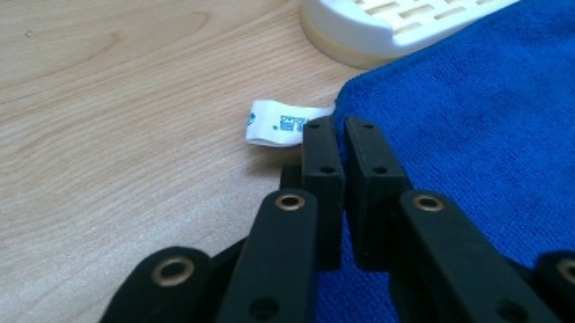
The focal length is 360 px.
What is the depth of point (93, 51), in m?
0.154
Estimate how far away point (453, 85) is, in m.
0.160
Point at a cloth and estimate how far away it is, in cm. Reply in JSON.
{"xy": [507, 111], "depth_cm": 15.6}
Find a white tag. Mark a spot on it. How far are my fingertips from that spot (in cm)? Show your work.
Where the fingertips would meet: at (333, 151), depth ~ 11.4 cm
White tag: at (277, 121), depth ~ 12.9 cm
Ahead = object depth - fingertip depth = 12.9 - 11.4 = 1.5 cm
Right of the fingertips ~ -1.9 cm
Down from the fingertips ~ -1.0 cm
Total distance = sqrt(ahead**2 + right**2 + down**2) = sqrt(1.5**2 + (-1.9)**2 + (-1.0)**2) = 2.6 cm
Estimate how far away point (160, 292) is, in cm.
5.3
